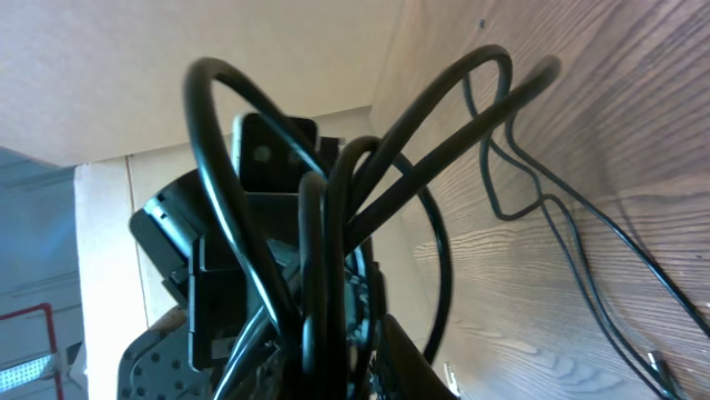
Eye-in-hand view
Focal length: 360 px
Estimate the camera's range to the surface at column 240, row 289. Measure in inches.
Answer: 7.1
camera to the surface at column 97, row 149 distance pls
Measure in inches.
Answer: 30.4
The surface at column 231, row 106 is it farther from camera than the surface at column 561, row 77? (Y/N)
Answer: Y
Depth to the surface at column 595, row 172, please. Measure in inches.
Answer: 11.5
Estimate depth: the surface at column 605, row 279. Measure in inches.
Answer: 12.3
